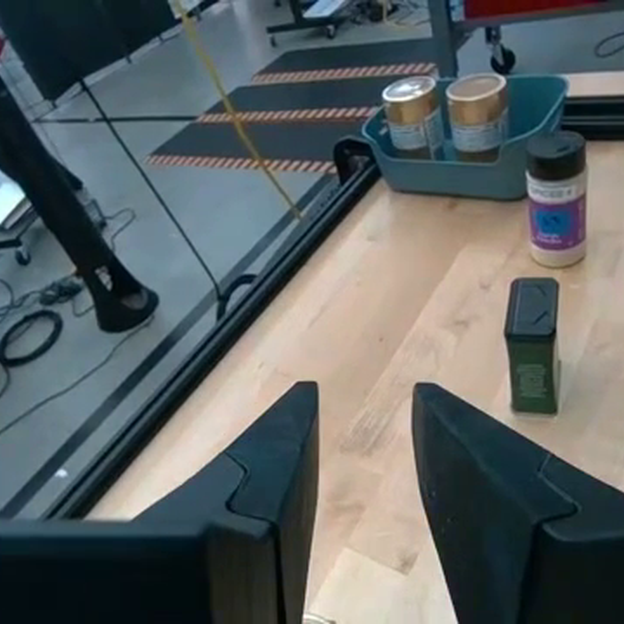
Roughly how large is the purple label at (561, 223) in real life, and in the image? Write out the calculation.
Real size ≈ 4.3 cm
Edge pixels: (532, 226), (585, 222)
Size in the image = √((585 − 532)² + (226 − 222)²) = 53 px
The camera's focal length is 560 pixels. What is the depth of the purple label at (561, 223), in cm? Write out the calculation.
Distance = focal length × real size ÷ size in the image = 560 × 4.3 ÷ 53 = 45.4 cm
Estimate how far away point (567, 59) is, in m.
2.568
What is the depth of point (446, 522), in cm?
8.5
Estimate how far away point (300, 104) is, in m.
3.207
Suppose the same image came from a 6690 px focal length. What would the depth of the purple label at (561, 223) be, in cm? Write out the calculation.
Distance = focal length × real size ÷ size in the image = 6690 × 4.3 ÷ 53 = 542.8 cm
